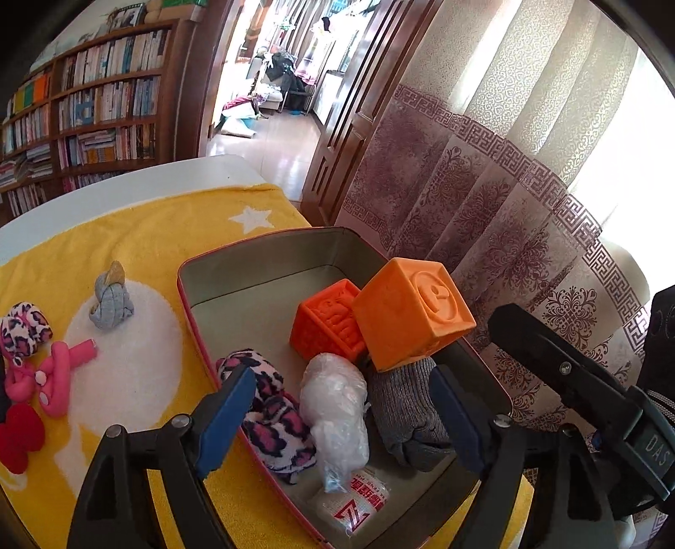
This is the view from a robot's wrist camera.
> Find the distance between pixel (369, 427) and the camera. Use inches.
That's 7.2 in.
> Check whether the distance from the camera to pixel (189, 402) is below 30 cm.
Yes
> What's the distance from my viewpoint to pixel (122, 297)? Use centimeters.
Looks like 15.9 cm.
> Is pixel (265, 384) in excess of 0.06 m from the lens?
Yes
